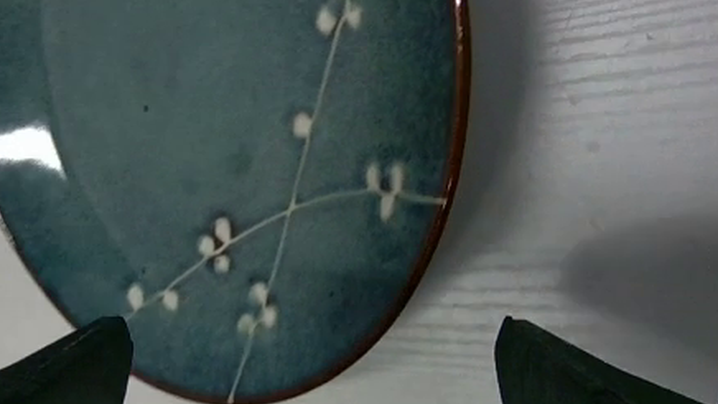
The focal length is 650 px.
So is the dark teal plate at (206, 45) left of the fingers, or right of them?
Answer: Left.
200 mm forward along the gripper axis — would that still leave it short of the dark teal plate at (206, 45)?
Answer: No.
